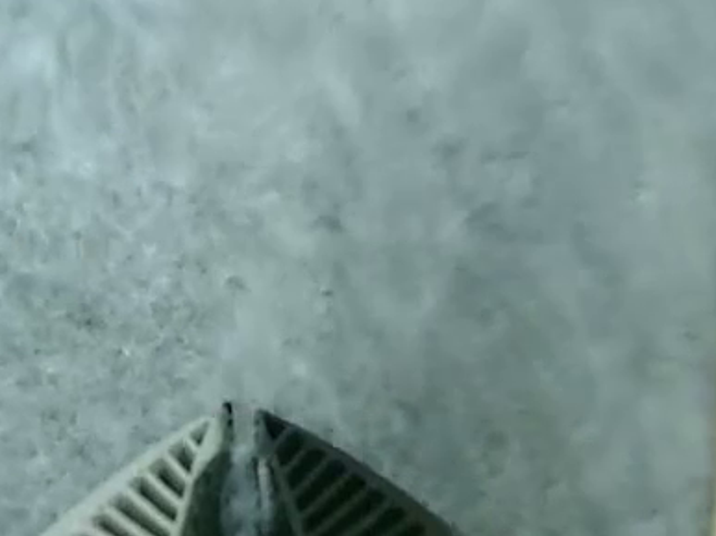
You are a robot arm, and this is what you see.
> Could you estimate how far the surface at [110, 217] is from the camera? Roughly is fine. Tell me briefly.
From where the picture was taken, the surface at [110, 217] is about 12 centimeters away.
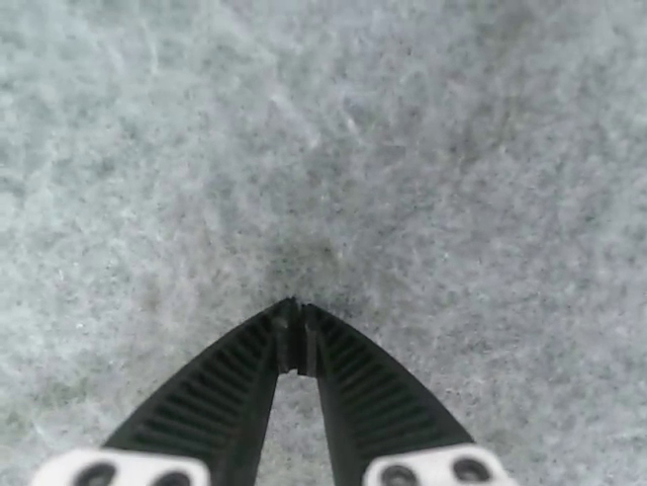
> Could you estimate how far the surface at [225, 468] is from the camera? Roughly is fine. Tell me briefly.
From where the picture was taken, the surface at [225, 468] is about 8 centimeters away.
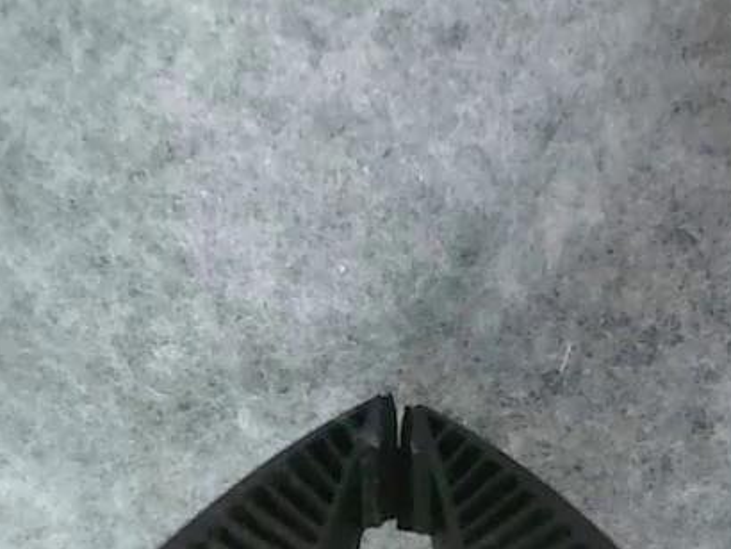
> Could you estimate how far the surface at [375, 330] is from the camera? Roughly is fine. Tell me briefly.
From where the picture was taken, the surface at [375, 330] is about 14 centimeters away.
